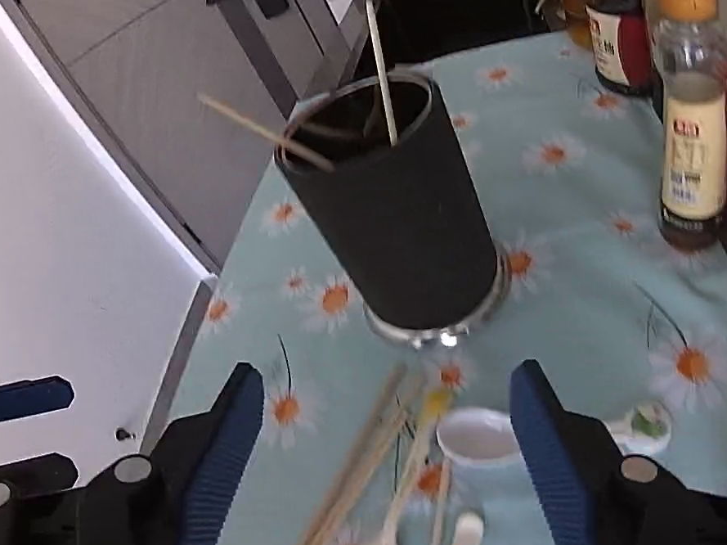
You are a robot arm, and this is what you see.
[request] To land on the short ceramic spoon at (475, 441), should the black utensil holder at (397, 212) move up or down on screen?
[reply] down
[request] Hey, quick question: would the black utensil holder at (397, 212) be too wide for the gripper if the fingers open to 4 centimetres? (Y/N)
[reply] Y
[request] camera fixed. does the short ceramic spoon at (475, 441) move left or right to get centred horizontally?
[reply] left
